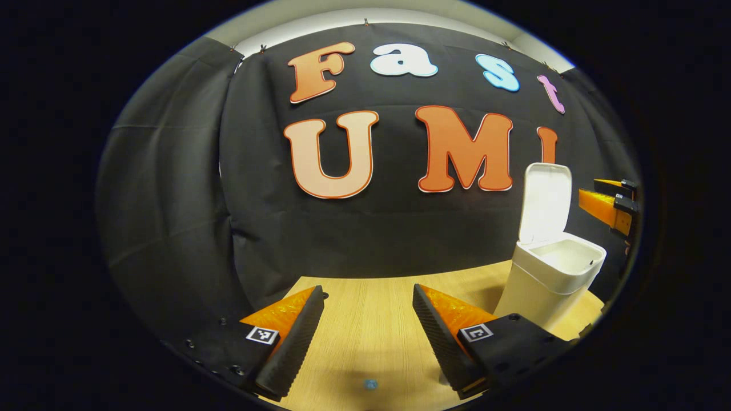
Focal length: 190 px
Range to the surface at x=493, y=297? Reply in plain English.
The surface at x=493, y=297 lies at roughly 40.0 centimeters from the camera.
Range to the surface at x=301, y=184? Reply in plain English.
The surface at x=301, y=184 lies at roughly 54.0 centimeters from the camera.
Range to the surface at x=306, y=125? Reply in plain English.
The surface at x=306, y=125 lies at roughly 48.6 centimeters from the camera.
